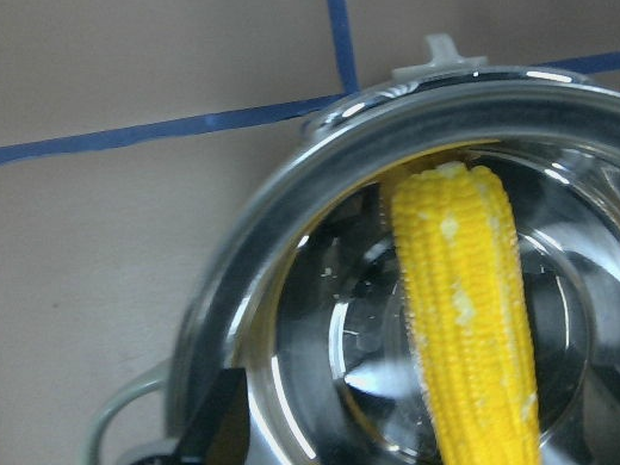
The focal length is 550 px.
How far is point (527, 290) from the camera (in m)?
0.283
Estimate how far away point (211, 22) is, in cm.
30.1
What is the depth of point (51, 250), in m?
0.306
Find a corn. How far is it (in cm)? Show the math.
Pixel: (454, 231)
Endpoints: (411, 327), (525, 307)
Apparent size = sqrt((525 - 411)^2 + (327 - 307)^2) = 116 px
Real size: about 4.9 cm
Depth = focal length * real size / apparent size = 550 * 4.9 / 116 = 23.2 cm
